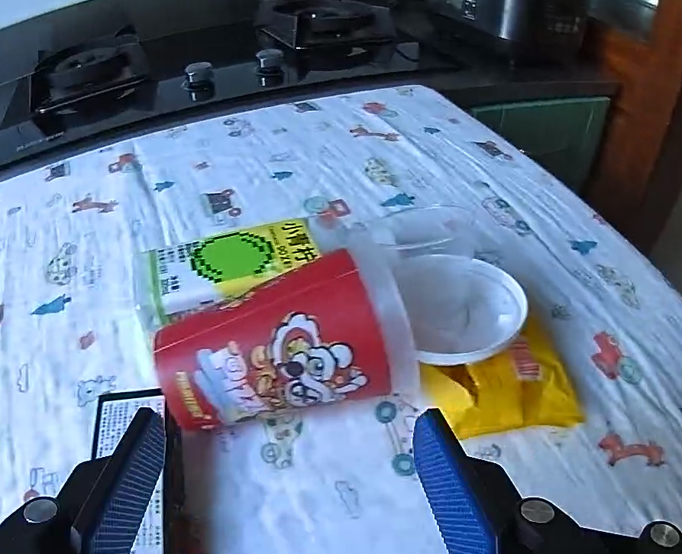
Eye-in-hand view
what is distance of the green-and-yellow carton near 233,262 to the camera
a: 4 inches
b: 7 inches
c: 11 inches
c: 11 inches
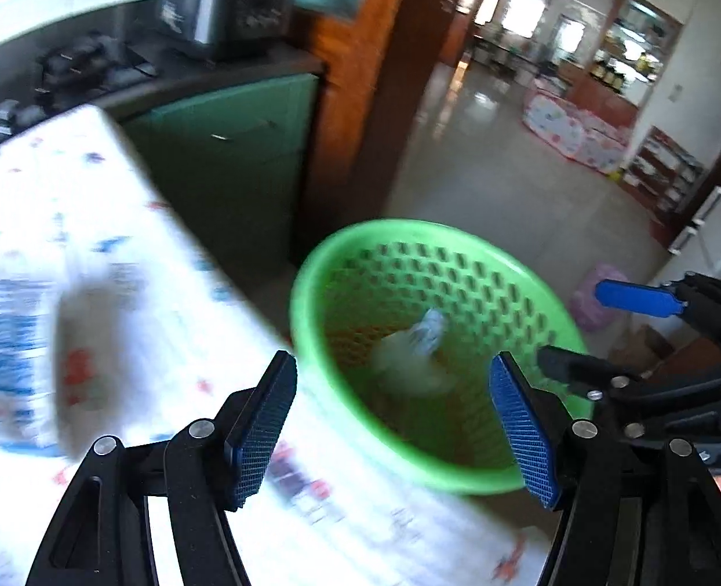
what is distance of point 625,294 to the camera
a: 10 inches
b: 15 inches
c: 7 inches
c: 7 inches
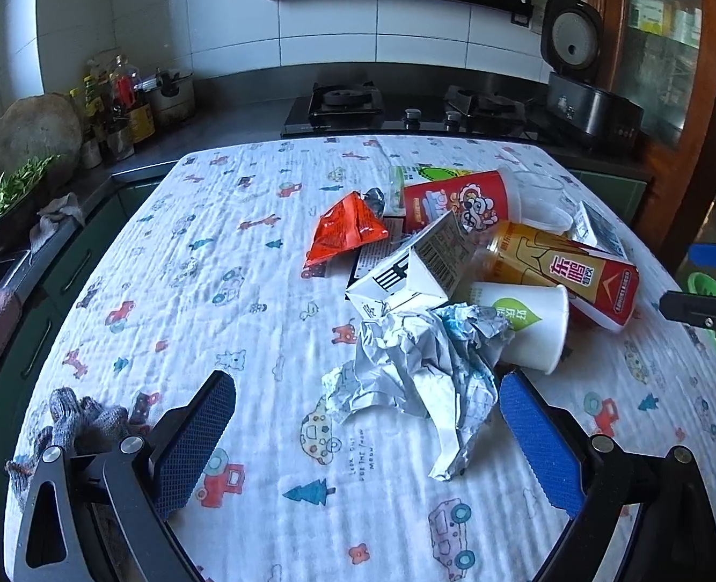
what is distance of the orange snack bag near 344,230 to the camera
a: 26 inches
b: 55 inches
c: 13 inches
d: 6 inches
c: 13 inches
